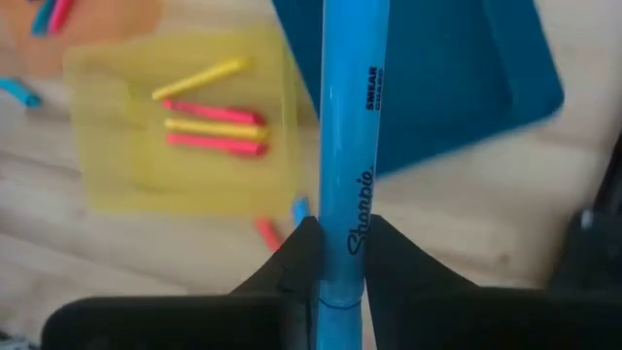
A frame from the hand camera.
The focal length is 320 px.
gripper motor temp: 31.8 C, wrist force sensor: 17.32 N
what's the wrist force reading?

17.32 N

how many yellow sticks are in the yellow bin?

There are two yellow sticks in the yellow bin.

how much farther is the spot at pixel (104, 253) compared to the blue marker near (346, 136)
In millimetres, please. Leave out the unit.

383

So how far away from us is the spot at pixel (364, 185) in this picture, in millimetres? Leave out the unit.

90

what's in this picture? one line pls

A gripper holding a blue Sharpie above a wood-look surface with colored bins and scattered marker-like sticks.

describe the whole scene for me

A dark gripper holds a blue Sharpie upright in front of the camera. Behind it, out of focus, a yellow bin with red and yellow marker-like sticks and a dark blue bin sit on a pale wood-look surface. An orange area with more colored sticks is at the top left, and a few red and blue sticks lie outside the bins.

